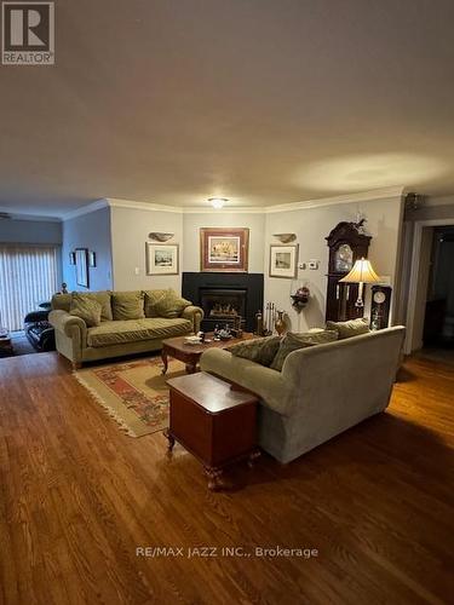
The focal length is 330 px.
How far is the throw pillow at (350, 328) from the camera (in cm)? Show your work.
Opposite edges: (327, 329), (369, 325)
Physical size ≈ 37.0 cm
Apparent size = sqrt((369 - 327)^2 + (329 - 325)^2) = 42 px
Depth = focal length * physical size / apparent size = 330 * 37.0 / 42 = 290.7 cm
